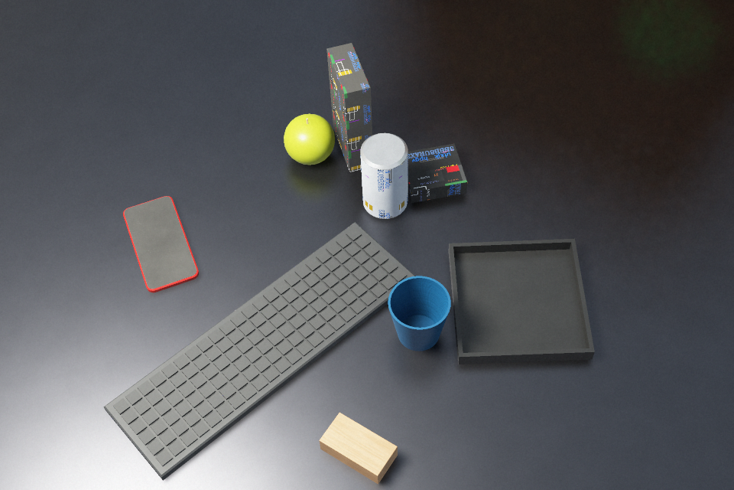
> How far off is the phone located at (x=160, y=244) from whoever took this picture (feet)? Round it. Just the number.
5
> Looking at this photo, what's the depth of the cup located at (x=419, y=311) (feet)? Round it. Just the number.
5
